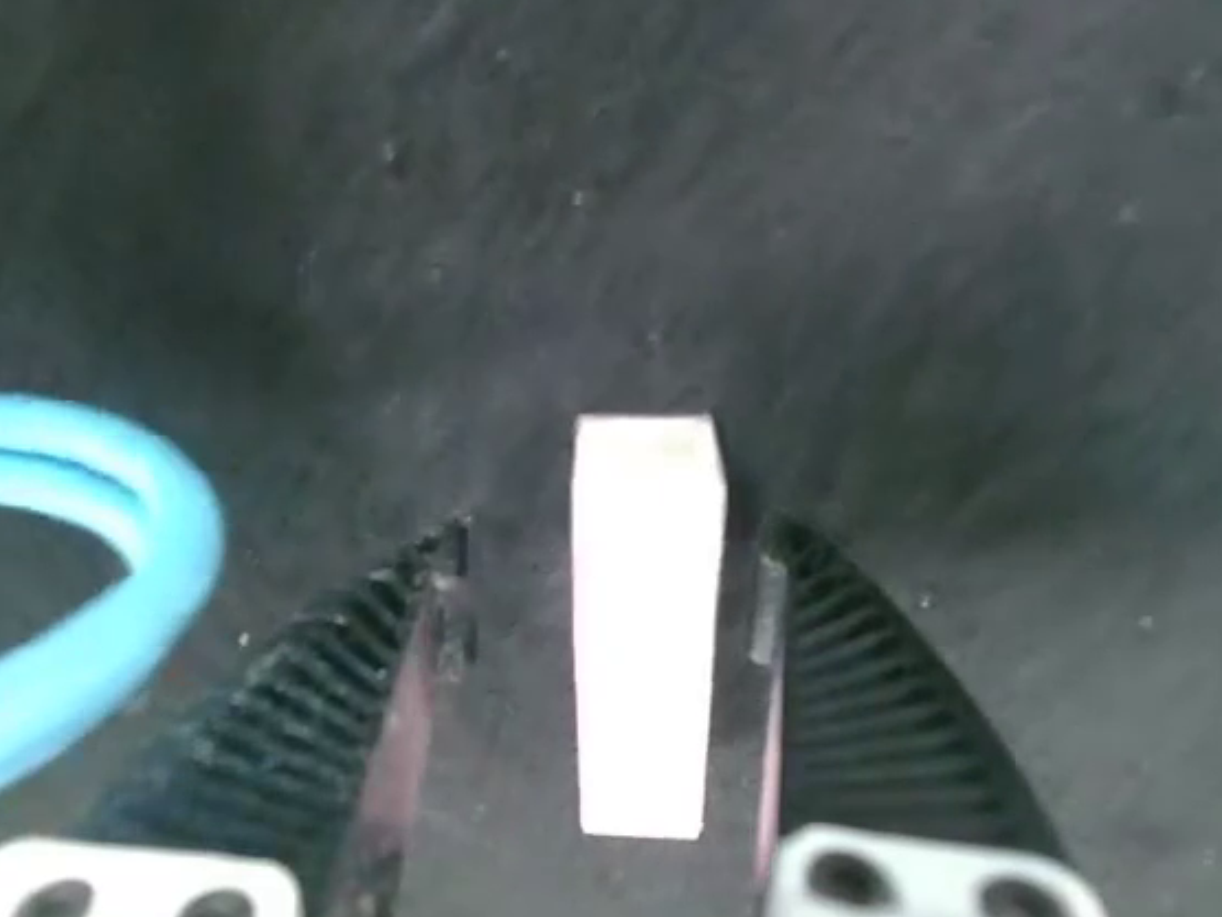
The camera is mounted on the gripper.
1. Can I get the width of the white eraser at pixel (640,634) (inches)?
0.7 inches.
2. closer one? the white eraser at pixel (640,634) / the counter at pixel (845,172)
(a) the white eraser
(b) the counter
b
